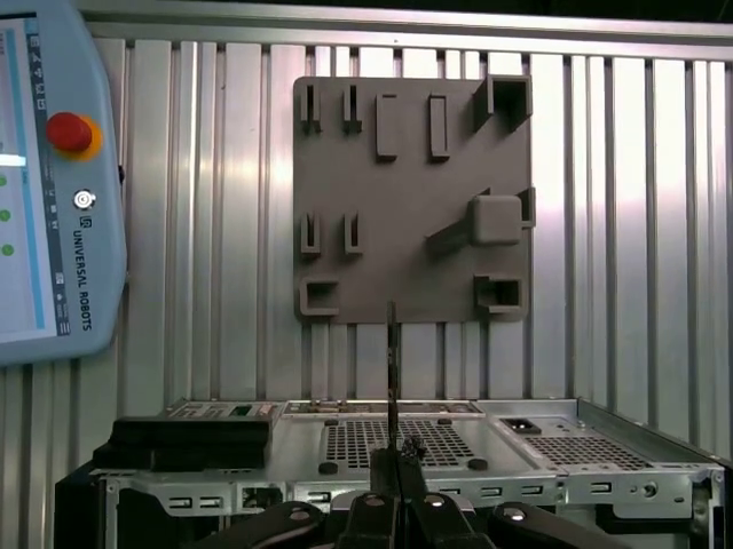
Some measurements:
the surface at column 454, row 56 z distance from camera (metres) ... 0.412
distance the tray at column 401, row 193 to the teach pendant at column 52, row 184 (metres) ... 0.283
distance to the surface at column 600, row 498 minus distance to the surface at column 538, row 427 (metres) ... -0.123
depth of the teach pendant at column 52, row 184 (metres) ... 0.354
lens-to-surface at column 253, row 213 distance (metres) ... 0.396
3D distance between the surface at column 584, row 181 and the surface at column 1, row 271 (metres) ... 0.501
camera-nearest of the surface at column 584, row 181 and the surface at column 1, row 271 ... surface at column 1, row 271
